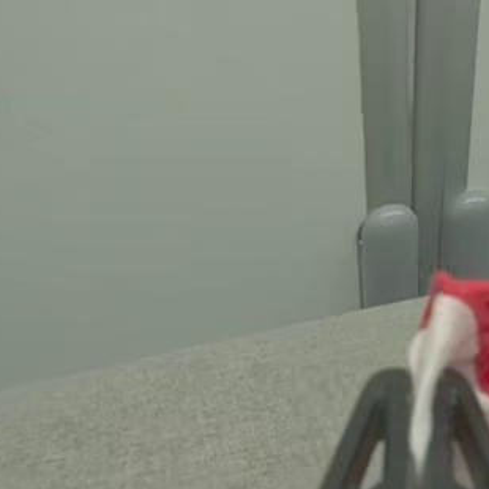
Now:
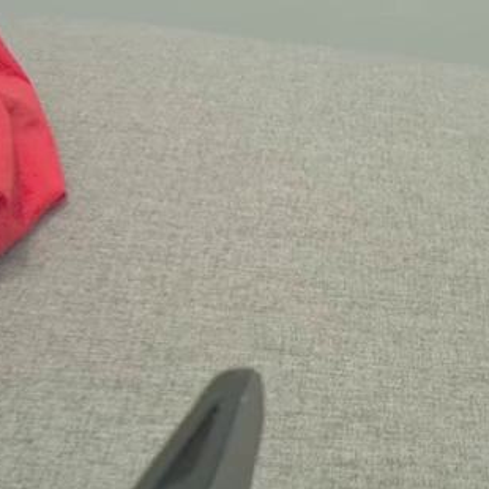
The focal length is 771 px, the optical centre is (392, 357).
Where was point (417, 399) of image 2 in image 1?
out of view
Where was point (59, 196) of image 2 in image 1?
out of view
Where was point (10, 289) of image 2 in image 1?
out of view
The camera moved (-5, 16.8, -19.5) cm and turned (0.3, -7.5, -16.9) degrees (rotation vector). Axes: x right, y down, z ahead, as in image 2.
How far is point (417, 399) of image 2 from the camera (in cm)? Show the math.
Same point in image 1: out of view, so can't triangulate
Depth by eye ~ 20.6 cm
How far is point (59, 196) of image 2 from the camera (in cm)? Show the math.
Same point in image 1: out of view, so can't triangulate
Depth by eye ~ 24.6 cm
